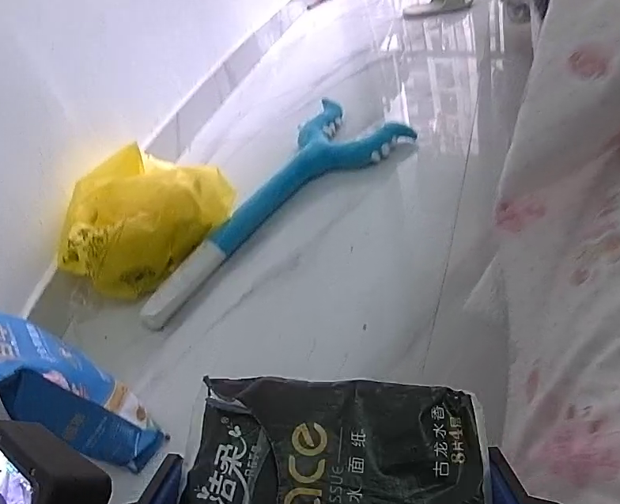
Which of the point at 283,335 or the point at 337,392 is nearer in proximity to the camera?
the point at 337,392

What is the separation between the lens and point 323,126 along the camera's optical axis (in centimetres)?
103.8

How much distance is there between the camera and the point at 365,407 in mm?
109

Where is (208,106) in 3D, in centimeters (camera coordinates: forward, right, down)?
(128.0, -27.8, -40.5)

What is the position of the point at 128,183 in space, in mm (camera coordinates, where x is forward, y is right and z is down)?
(835, -327, -132)

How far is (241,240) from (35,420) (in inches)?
19.61

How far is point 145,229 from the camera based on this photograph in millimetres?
805

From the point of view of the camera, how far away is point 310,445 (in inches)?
4.08

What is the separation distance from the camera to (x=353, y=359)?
2.223ft

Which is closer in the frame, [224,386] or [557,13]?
[224,386]

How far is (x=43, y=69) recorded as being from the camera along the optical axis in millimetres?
795

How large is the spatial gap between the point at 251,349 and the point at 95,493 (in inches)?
23.29

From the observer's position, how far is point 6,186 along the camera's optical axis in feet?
2.475

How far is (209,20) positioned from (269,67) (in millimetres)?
260

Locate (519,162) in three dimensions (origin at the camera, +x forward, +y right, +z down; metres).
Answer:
(0.268, 0.123, -0.057)

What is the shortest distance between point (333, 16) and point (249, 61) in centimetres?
42.1

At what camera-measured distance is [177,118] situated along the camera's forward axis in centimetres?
117.2

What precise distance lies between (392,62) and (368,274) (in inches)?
29.35

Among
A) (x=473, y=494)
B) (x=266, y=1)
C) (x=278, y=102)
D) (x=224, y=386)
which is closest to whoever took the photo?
(x=473, y=494)

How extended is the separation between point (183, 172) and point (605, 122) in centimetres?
77.1

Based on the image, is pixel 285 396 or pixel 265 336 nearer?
pixel 285 396

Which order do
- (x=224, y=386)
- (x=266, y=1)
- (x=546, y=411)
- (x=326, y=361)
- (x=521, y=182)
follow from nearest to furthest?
1. (x=224, y=386)
2. (x=546, y=411)
3. (x=521, y=182)
4. (x=326, y=361)
5. (x=266, y=1)

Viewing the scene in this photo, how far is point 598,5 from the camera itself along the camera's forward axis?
0.643 feet
